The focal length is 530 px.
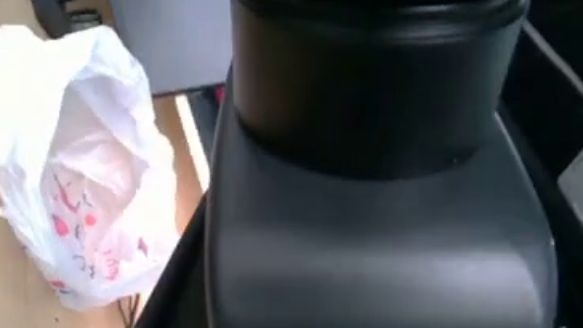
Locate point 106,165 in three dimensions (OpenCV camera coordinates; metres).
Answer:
(-0.238, 0.003, 0.672)

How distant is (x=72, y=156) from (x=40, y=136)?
324 mm

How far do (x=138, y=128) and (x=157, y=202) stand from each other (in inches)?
3.88

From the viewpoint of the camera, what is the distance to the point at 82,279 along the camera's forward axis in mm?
439

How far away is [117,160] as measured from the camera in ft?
2.182

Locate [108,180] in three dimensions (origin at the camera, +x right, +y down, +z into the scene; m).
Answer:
(-0.234, 0.021, 0.666)

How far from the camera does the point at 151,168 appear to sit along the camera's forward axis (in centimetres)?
65.8

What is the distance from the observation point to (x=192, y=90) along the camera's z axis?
0.924 metres

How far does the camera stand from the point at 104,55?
0.520m

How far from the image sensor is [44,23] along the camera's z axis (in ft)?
2.835

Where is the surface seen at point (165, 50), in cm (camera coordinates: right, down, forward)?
(-21.8, -19.6, 92.5)

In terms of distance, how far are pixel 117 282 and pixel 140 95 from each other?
0.205m

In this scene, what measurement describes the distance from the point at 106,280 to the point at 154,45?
52.9cm

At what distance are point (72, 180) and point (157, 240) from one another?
146mm

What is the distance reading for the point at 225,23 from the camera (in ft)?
3.210

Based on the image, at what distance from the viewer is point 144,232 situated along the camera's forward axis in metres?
0.644

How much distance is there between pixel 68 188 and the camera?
66.4 cm
